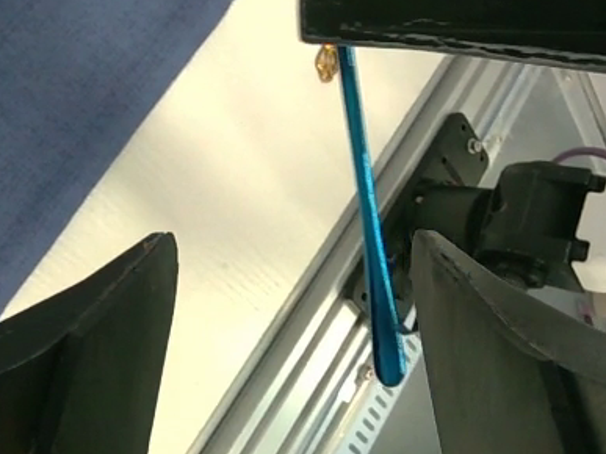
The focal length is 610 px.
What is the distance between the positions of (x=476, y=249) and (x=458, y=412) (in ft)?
1.11

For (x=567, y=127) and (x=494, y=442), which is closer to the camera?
(x=494, y=442)

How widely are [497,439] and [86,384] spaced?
60 mm

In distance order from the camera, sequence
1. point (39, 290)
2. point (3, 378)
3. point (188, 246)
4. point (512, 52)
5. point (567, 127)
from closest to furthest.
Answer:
point (3, 378) < point (512, 52) < point (39, 290) < point (188, 246) < point (567, 127)

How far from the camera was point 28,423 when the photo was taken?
72 millimetres

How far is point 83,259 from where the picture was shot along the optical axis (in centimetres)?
33.3

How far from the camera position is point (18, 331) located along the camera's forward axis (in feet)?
0.29

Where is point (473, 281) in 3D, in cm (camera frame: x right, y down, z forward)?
(3.0, 0.9, 11.1)

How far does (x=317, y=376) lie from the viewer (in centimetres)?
46.7

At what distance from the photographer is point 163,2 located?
13.42 inches

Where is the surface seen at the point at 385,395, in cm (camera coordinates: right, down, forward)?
(6.8, 13.8, 52.2)

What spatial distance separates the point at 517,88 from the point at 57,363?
1.969ft

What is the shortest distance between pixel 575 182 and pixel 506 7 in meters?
0.30

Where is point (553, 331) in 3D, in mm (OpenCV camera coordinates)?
(36, 15, 89)

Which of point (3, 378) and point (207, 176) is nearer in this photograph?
point (3, 378)

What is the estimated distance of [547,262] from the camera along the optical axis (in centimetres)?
39.3

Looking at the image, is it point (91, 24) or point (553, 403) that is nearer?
point (553, 403)

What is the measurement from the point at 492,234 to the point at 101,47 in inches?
10.82

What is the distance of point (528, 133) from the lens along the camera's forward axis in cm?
63.1

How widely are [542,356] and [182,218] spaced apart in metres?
0.31

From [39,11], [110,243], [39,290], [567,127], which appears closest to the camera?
[39,11]

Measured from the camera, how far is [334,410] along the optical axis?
483 millimetres

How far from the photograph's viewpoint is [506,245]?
0.41 metres
